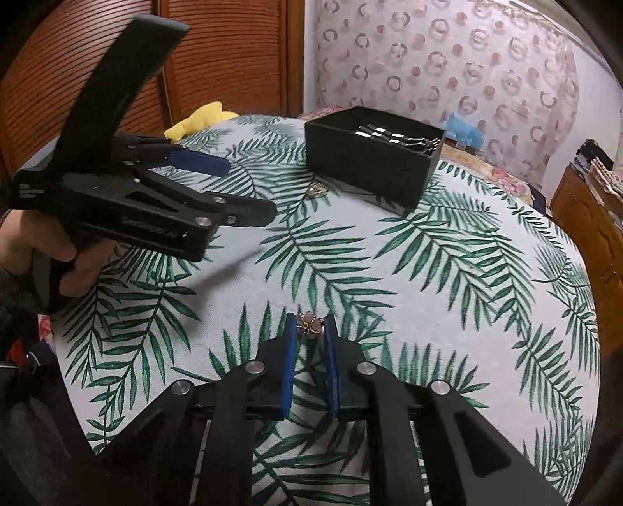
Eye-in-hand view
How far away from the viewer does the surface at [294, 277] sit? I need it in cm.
I'd estimate 16.0 cm.
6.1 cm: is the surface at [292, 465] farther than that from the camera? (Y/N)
Y
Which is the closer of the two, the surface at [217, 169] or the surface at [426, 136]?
It's the surface at [217, 169].
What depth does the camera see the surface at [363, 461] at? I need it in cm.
I'd say 8.6 cm.
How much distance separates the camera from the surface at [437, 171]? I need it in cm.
27.0 cm from the camera.
